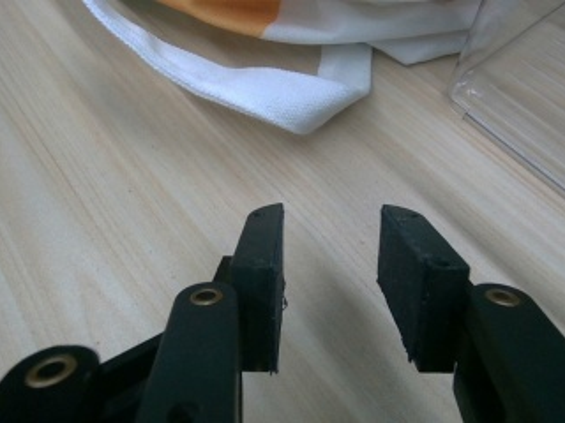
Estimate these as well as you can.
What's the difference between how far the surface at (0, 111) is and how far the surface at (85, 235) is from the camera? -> 32 millimetres
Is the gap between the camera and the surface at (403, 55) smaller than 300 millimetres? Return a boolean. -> true
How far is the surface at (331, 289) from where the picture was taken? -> 128 millimetres
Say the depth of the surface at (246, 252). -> 78 millimetres
